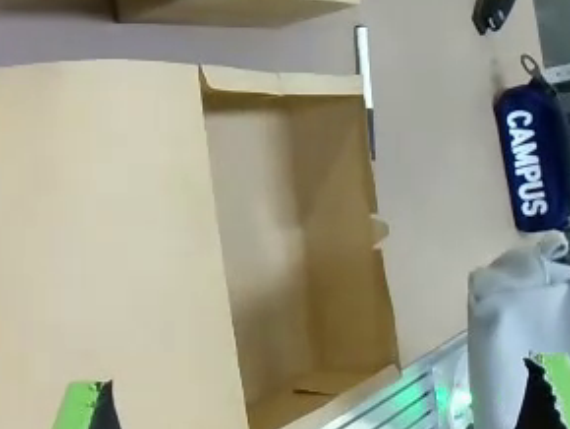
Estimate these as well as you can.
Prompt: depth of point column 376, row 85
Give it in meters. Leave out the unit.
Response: 0.724

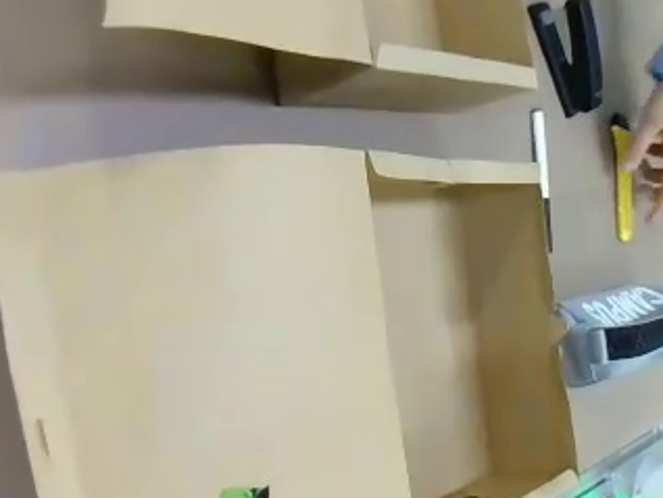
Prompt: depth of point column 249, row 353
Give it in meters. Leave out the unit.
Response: 0.356

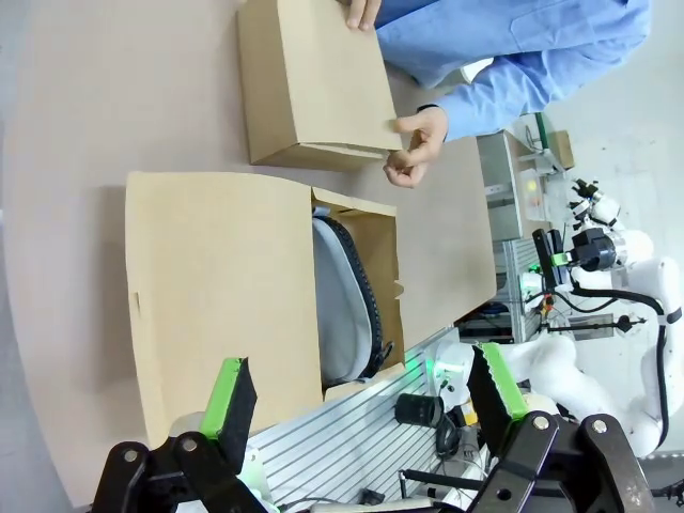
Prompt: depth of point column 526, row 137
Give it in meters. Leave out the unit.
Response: 2.130

